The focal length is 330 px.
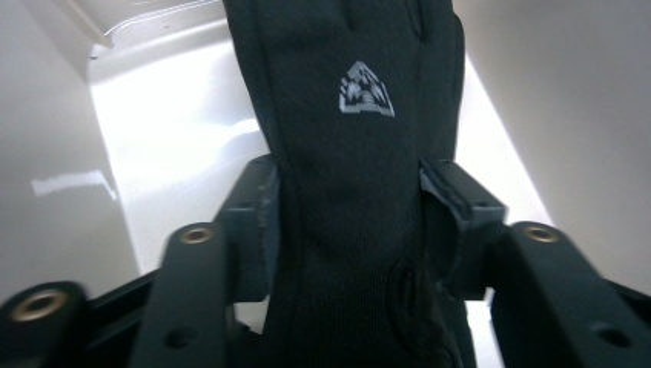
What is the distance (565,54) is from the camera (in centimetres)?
17.8

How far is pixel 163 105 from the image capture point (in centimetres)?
14.8

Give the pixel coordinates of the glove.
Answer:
[361,190]

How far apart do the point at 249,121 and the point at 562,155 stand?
0.503 feet

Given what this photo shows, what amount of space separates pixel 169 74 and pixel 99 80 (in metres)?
0.03

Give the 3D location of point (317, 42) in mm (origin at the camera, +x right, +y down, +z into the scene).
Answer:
(-3, -42, 97)

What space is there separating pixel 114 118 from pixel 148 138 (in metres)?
0.02

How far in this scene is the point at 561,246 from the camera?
69mm

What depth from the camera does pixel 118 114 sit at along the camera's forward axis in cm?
14.5

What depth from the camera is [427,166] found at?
9.9 cm

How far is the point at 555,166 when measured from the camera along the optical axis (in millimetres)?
162

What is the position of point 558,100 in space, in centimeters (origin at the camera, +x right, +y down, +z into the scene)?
(12.0, -4.4, 17.1)

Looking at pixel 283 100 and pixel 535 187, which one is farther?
pixel 535 187

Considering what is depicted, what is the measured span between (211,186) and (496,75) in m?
0.15

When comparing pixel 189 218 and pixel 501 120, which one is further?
pixel 501 120

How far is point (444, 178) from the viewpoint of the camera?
91 millimetres

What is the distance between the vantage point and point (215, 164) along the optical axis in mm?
145

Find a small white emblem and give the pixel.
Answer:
(366, 89)

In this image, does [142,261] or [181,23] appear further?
[181,23]
